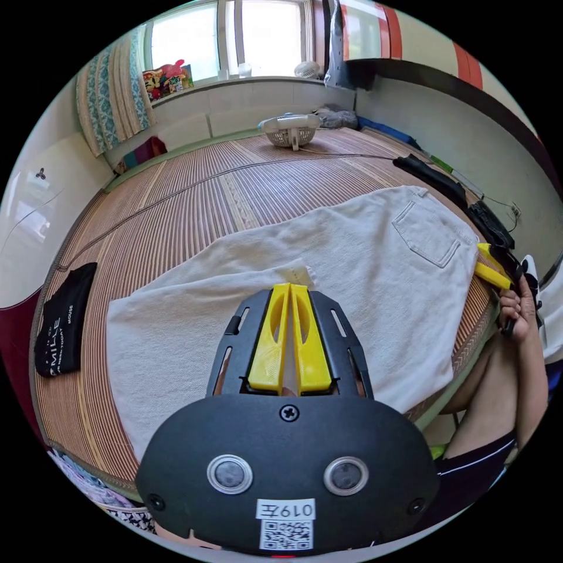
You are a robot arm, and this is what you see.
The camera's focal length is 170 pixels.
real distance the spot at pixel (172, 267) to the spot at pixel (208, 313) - 20.8 centimeters.
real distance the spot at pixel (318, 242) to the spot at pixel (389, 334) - 22.6 centimeters.
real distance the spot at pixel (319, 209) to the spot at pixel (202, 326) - 35.8 centimeters.
